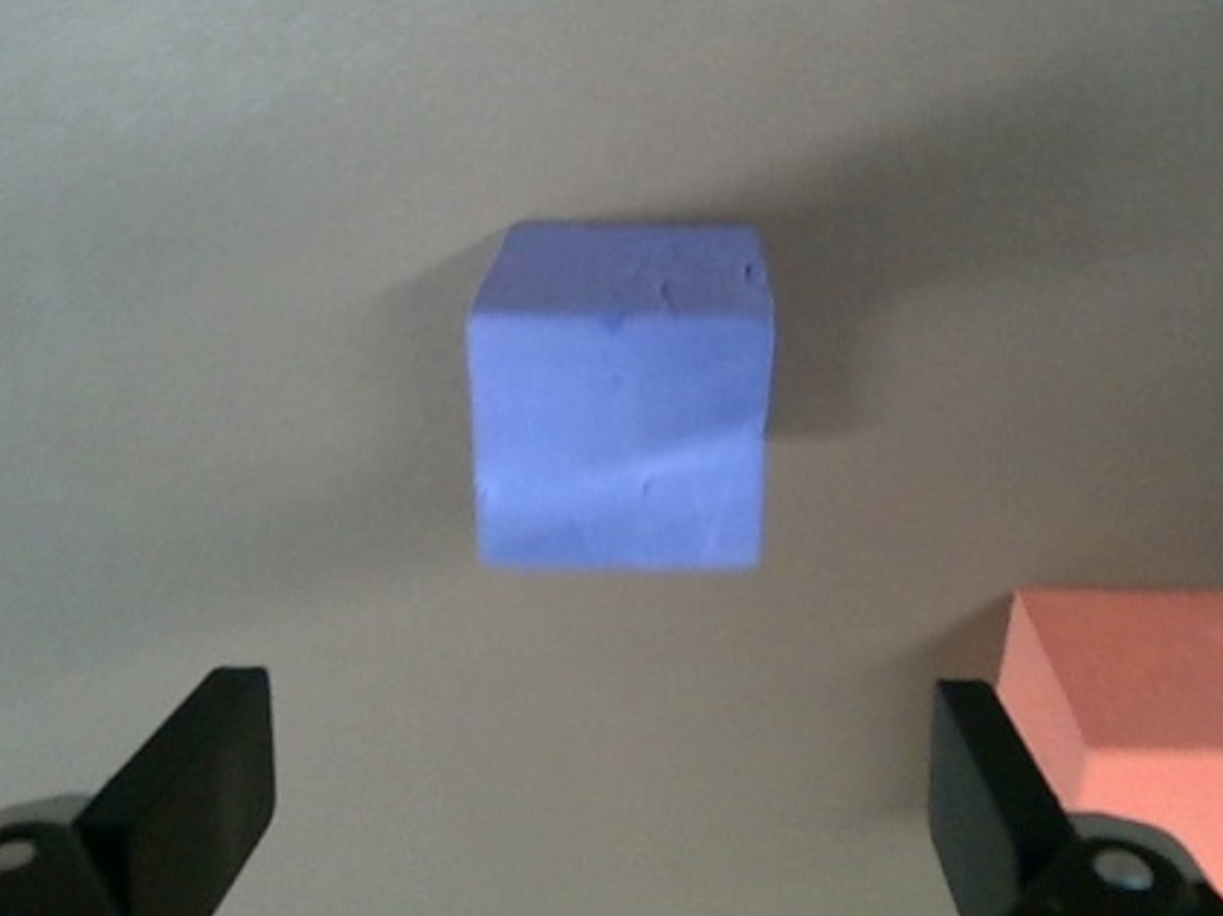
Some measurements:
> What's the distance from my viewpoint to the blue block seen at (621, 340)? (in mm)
220 millimetres.
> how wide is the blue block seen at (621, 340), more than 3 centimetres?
Yes.
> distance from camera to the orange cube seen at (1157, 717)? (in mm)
267 millimetres.
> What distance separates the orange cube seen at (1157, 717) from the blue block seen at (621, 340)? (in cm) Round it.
16 centimetres.
